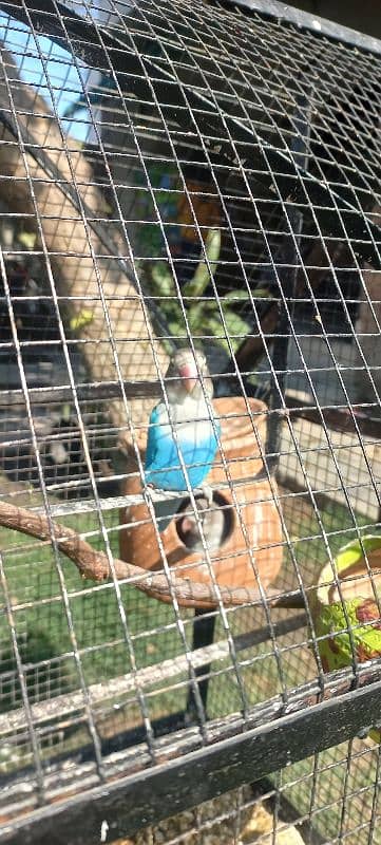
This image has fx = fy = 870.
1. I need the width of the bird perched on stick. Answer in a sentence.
I'd estimate 5.8 centimetres.
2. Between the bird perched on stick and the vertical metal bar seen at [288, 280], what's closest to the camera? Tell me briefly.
Should be the bird perched on stick.
